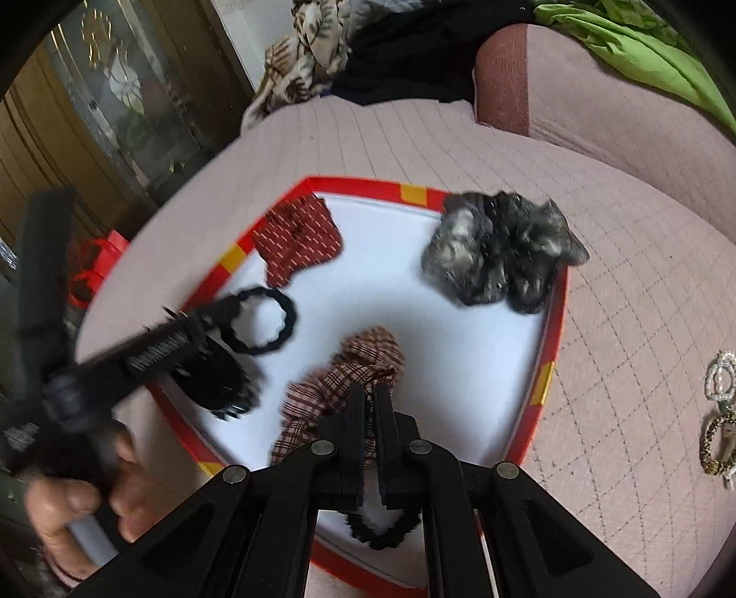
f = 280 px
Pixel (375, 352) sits 140 mm from the camera.
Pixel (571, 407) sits 137 mm from the camera.
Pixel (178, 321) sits 111 mm from the camera.
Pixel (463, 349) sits 170 mm from the camera.
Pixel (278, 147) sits 431 mm from the camera.
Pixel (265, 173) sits 386 mm from the camera.
